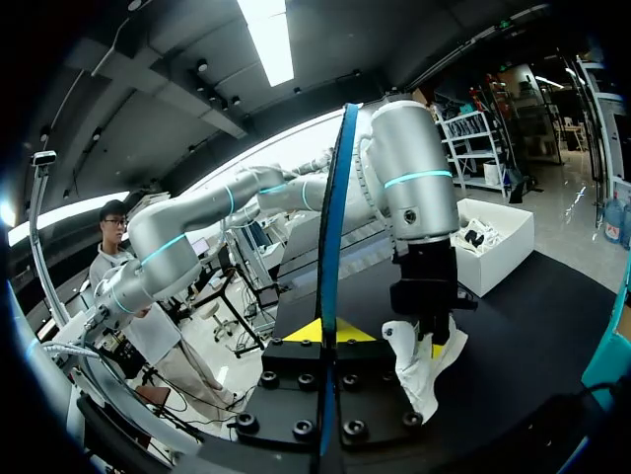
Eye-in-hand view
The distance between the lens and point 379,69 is 11.9 ft.
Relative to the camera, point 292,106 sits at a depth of 12.9 ft.
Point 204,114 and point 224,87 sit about 2.0 ft from each other.
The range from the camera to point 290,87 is 11.2 ft.
